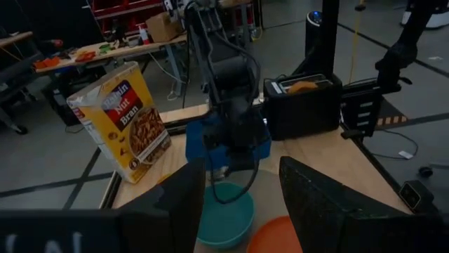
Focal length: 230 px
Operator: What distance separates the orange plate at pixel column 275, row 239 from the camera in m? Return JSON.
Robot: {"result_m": 0.467}
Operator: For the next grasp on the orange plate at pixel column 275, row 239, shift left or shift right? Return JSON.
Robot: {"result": "right"}
